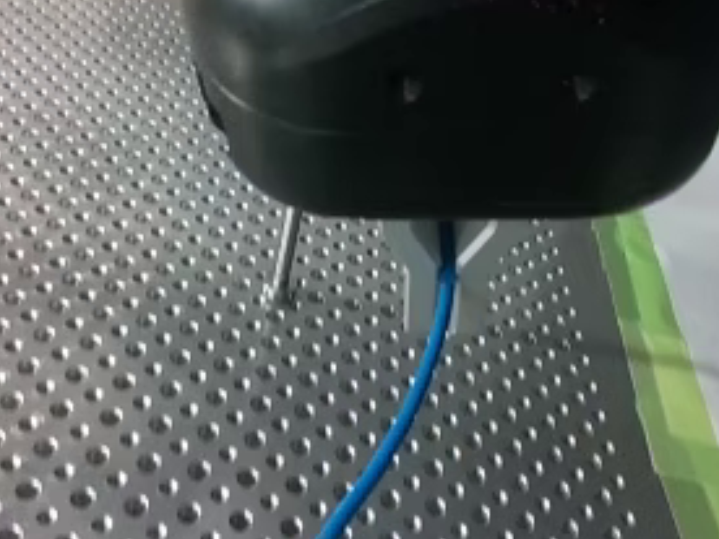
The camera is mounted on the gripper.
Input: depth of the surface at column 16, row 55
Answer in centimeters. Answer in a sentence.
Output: From the viewpoint of this photo, the surface at column 16, row 55 is 55 centimeters away.
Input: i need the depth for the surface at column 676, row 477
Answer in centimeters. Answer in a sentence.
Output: Seen from the camera, the surface at column 676, row 477 lies at a depth of 38 centimeters.
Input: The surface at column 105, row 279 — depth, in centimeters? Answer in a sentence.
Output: The surface at column 105, row 279 appears at a camera distance of 40 centimeters.
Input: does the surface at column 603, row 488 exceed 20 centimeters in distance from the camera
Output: Yep
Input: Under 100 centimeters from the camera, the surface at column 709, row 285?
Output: Yep
